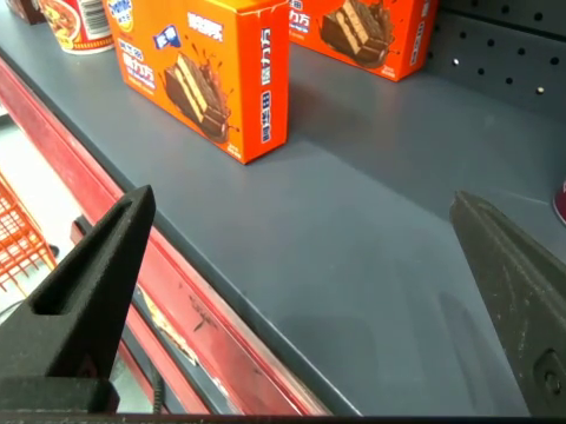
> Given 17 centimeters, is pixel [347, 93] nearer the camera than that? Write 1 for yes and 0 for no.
0
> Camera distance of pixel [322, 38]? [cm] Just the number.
41.2
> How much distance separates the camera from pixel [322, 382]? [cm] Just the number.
17.4
